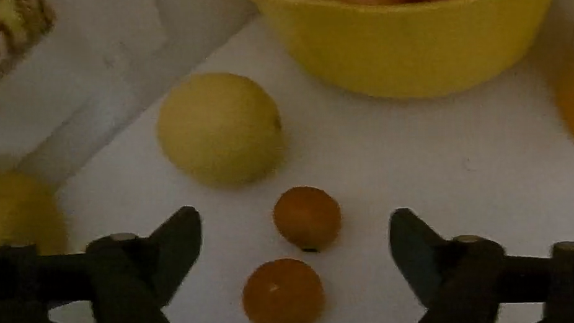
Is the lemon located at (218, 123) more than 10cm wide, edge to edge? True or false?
false

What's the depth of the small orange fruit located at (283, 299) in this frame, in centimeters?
Looks like 17.1cm.

